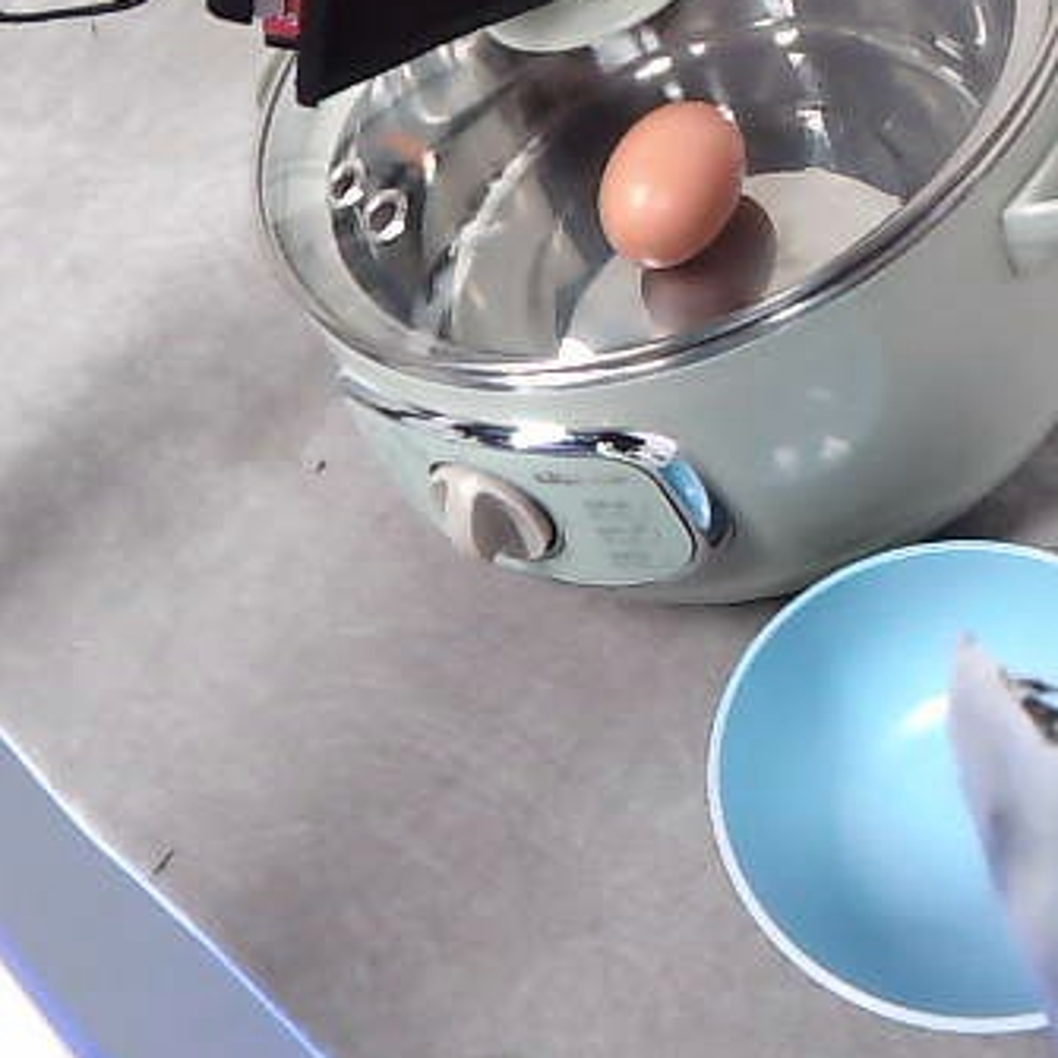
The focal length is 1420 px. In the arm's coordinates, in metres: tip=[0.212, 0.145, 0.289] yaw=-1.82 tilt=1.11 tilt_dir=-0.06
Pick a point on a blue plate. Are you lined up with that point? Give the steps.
Blue plate: pixel (847, 844)
Going straight down, the gripper lands: below the image
Offset right in the image ≈ 0.010 m
Offset up in the image ≈ 0.093 m
Image right, in the arm's axes = (cos(yaw), sin(yaw)) = (cos(-1.82), sin(-1.82)) = (-0.247, -0.969)
Image up, in the arm's axes = (-sin(yaw), cos(yaw)) = (0.969, -0.247)
Move = offset right × image right + offset up × image up = 0.010 × (-0.247, -0.969) + 0.093 × (0.969, -0.247) = (0.088, -0.033) m
Goal = tip + move = (0.212, 0.145) + (0.088, -0.033) = (0.300, 0.112) m
Length of the move = √(0.088² + (-0.033)²) = 0.094 m
Lined up (within 0.02 m)? 0.094 ≥ 0.02, so no
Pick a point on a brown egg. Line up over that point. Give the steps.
Brown egg: pixel (674, 181)
Going straight down, the gripper lands: below the image
Offset right in the image ≈ 0.000 m
Offset up in the image ≈ 0.276 m
Image right, in the arm's axes = (cos(yaw), sin(yaw)) = (cos(-1.82), sin(-1.82)) = (-0.247, -0.969)
Image up, in the arm's axes = (-sin(yaw), cos(yaw)) = (0.969, -0.247)
Move = offset right × image right + offset up × image up = 0.000 × (-0.247, -0.969) + 0.276 × (0.969, -0.247) = (0.267, -0.068) m
Goal = tip + move = (0.212, 0.145) + (0.267, -0.068) = (0.479, 0.077) m
Length of the move = √(0.267² + (-0.068)²) = 0.276 m
Already lined up (within 0.02 m)? 0.276 ≥ 0.02, so no
